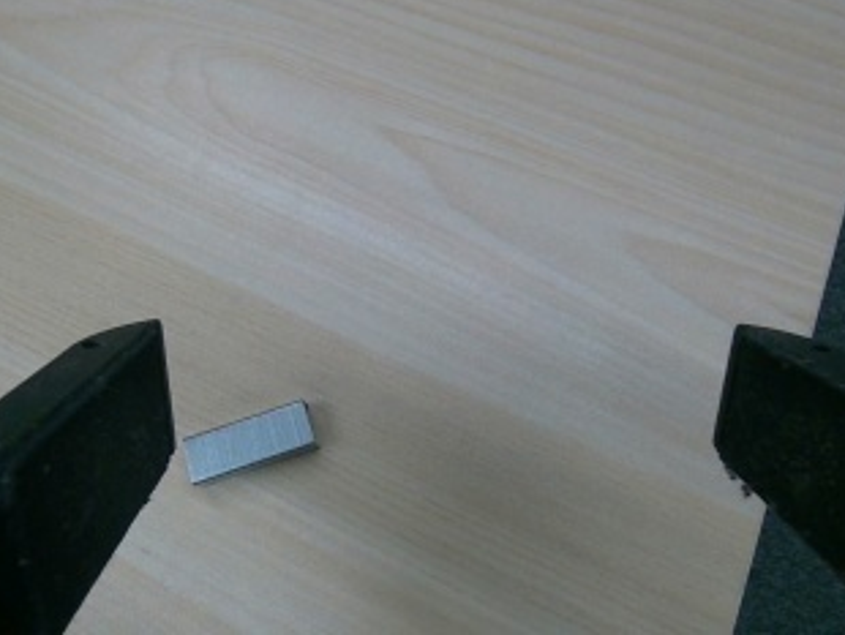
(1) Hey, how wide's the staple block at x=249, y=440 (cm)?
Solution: 1.2 centimetres or so.
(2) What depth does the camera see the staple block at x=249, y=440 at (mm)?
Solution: I'd estimate 155 millimetres.
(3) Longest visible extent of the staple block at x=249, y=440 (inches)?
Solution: around 1.3 inches
